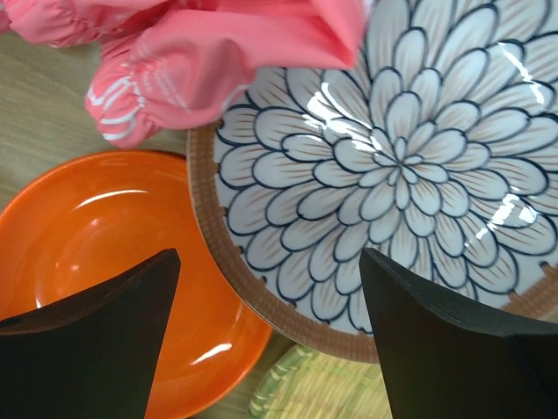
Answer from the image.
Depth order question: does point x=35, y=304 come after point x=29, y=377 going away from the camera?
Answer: Yes.
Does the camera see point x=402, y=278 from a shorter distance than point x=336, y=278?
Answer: Yes.
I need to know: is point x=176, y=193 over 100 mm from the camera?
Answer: Yes.
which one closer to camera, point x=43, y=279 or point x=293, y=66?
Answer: point x=293, y=66
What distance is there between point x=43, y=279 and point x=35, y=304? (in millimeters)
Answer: 14
